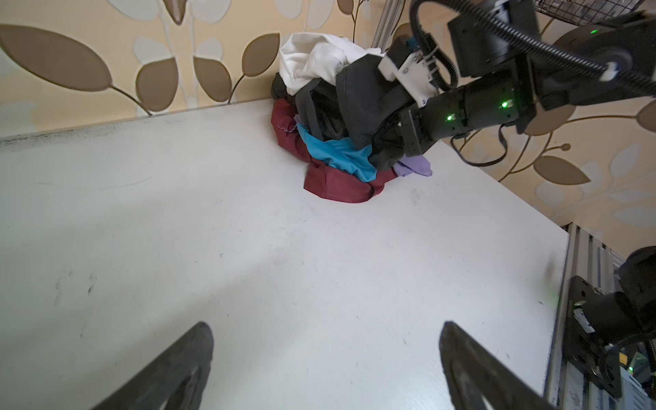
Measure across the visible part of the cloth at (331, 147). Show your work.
Physical size ≈ 15.4 cm
Edge pixels: (298, 132), (374, 167)
Size in the image = √((374 − 298)² + (167 − 132)²) = 84 px
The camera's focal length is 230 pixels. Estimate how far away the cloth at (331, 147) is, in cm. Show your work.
Depth = focal length × physical size ÷ size in the image = 230 × 15.4 ÷ 84 = 42.2 cm
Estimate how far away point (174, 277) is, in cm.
26.8
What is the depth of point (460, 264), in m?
0.395
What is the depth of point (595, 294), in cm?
42.1
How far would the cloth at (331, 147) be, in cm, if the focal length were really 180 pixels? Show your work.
Depth = focal length × physical size ÷ size in the image = 180 × 15.4 ÷ 84 = 33.0 cm
